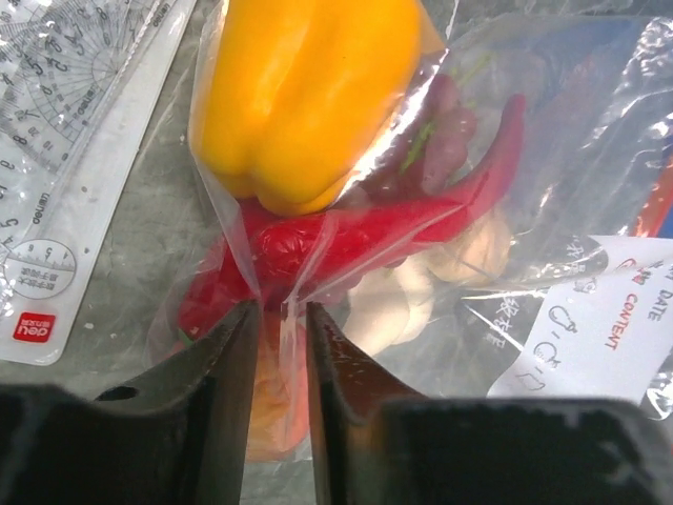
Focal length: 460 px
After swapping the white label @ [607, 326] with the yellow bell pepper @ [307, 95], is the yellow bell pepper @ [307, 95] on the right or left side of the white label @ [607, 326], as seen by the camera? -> right
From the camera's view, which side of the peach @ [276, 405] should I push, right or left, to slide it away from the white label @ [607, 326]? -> right
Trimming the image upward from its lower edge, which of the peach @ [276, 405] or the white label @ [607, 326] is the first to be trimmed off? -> the peach
